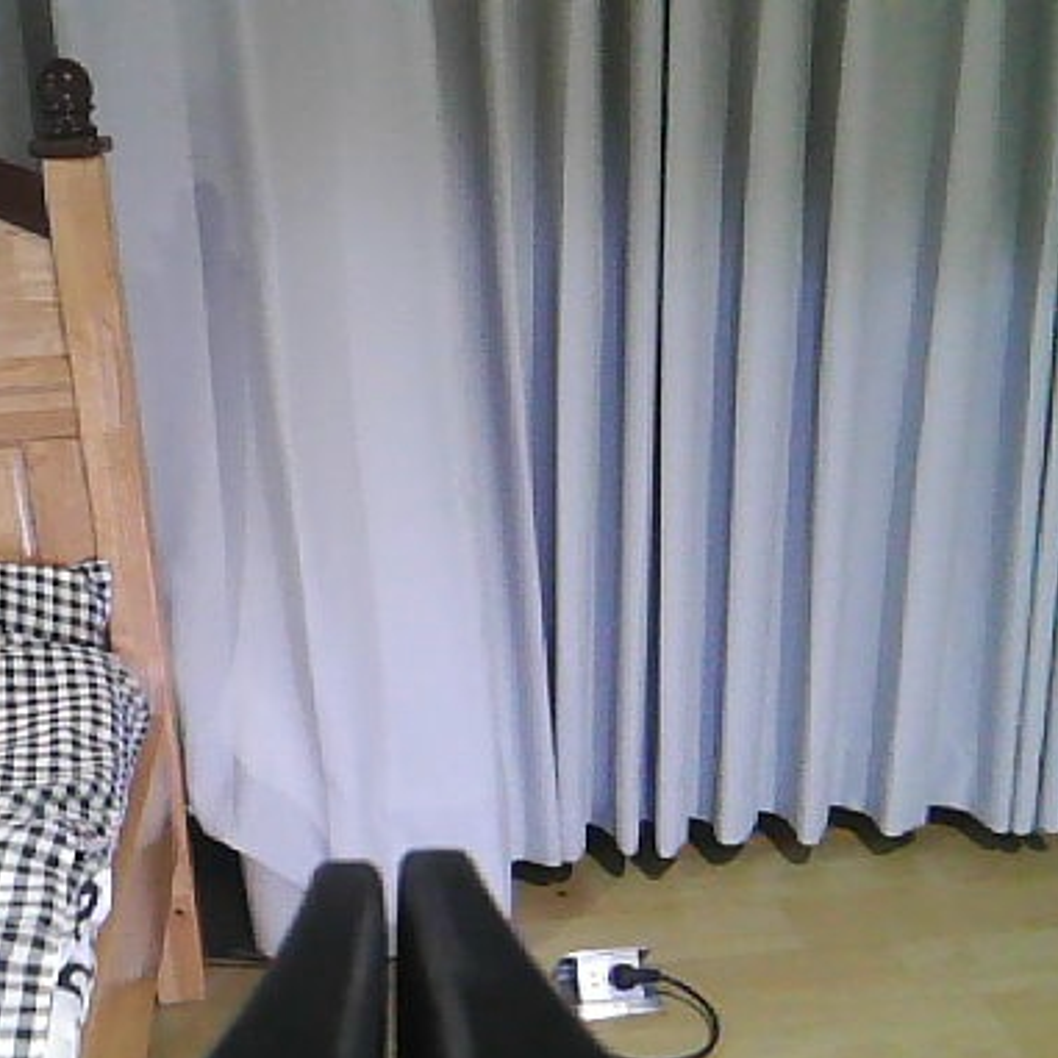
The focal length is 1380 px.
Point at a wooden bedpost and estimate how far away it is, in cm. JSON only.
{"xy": [70, 151], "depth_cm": 142.1}
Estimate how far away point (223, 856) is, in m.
1.81
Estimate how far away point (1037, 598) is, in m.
1.88
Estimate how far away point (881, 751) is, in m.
1.99
